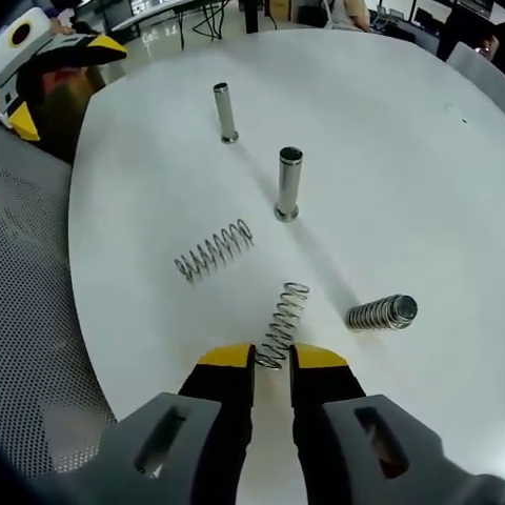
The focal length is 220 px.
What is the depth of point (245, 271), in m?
0.140
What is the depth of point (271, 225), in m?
0.152
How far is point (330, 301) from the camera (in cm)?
13.1
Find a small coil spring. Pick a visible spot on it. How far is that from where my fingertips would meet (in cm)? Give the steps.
Where the fingertips would meet: pixel (272, 350), depth ≈ 12.5 cm
Small coil spring: pixel (227, 244), depth ≈ 14.8 cm
Ahead = object depth − fingertip depth = 14.8 − 12.5 = 2.3 cm
Right of the fingertips ≈ -2.9 cm
Down from the fingertips ≈ -6.4 cm
Distance = √(ahead² + right² + down²) = √(2.3² + (-2.9)² + (-6.4)²) = 7.4 cm
